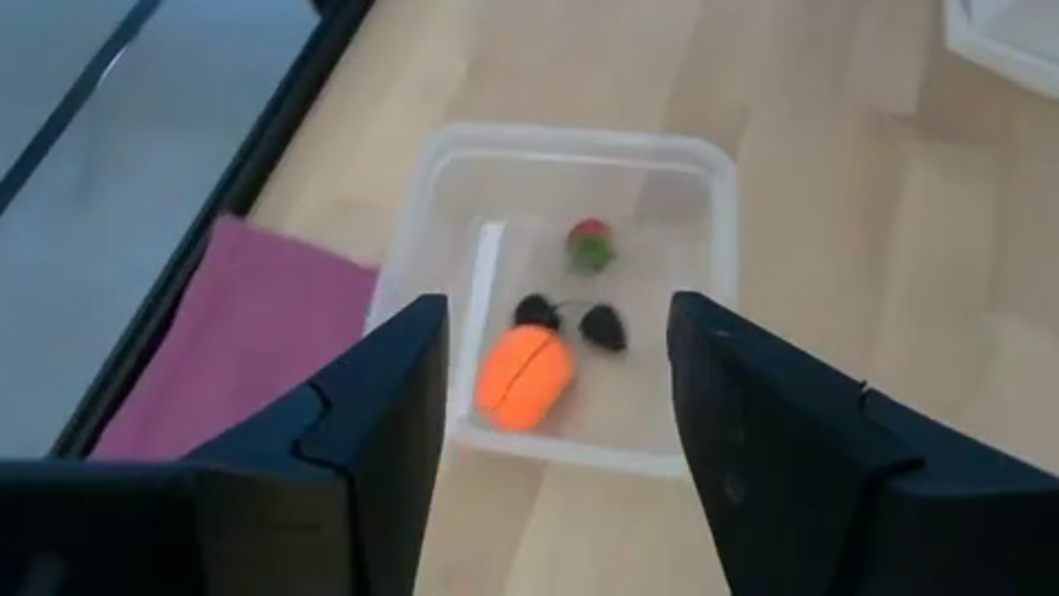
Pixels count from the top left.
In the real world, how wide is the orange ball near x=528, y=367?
The true width of the orange ball near x=528, y=367 is 3.9 cm.
